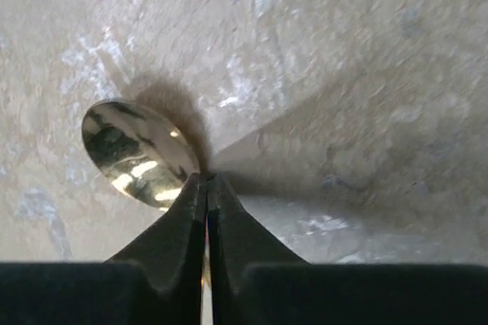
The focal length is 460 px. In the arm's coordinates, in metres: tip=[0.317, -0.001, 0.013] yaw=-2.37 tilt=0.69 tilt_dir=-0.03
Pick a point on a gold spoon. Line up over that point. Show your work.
Gold spoon: pixel (134, 150)
Spot straight below the gripper: (212, 177)
Offset right in the picture ≈ -0.021 m
Offset up in the picture ≈ 0.010 m
Picture right, in the arm's axes = (cos(yaw), sin(yaw)) = (cos(-2.37), sin(-2.37)) = (-0.717, -0.697)
Picture up, in the arm's axes = (-sin(yaw), cos(yaw)) = (0.697, -0.717)
Move = offset right × picture right + offset up × picture up = -0.021 × (-0.717, -0.697) + 0.010 × (0.697, -0.717) = (0.022, 0.007) m
Target = tip + move = (0.317, -0.001) + (0.022, 0.007) = (0.339, 0.006) m
Length of the move = √(0.022² + 0.007²) = 0.023 m
Lined up to begin with (within 0.02 m)? 0.023 ≥ 0.02, so no
